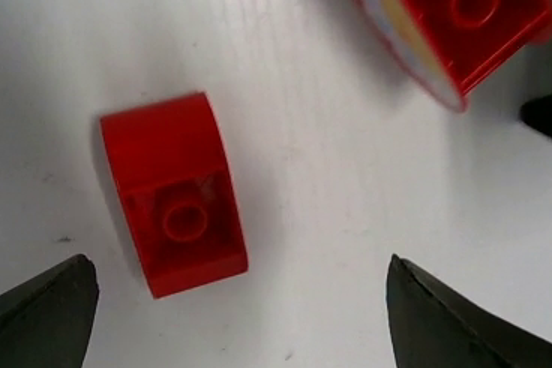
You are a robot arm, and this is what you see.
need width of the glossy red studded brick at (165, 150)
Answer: About 3.1 centimeters across.
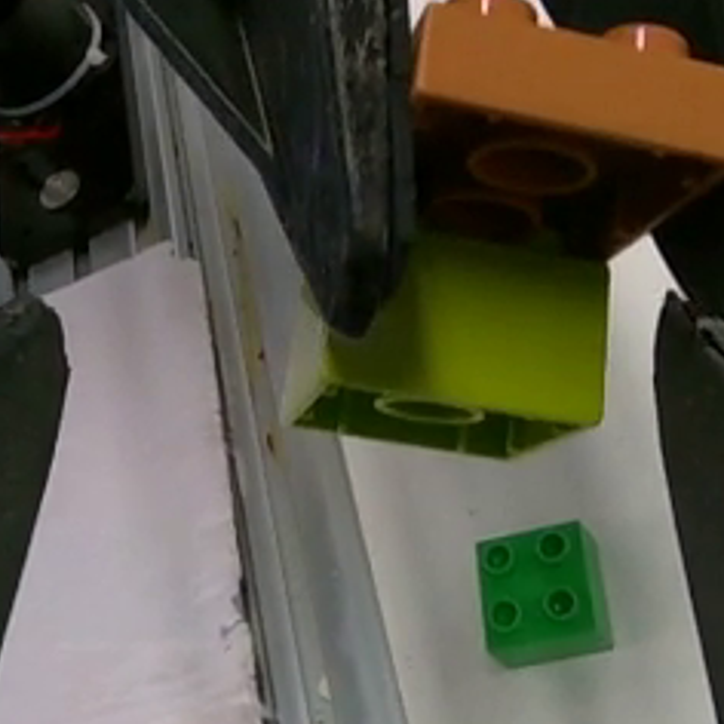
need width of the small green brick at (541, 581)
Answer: About 3.4 centimeters across.
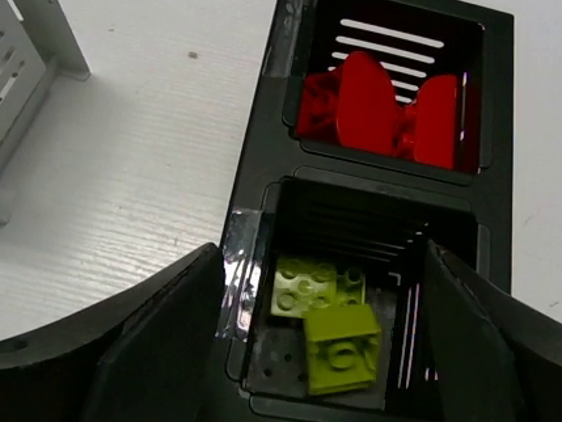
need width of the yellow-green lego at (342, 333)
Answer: About 3.6 centimeters across.
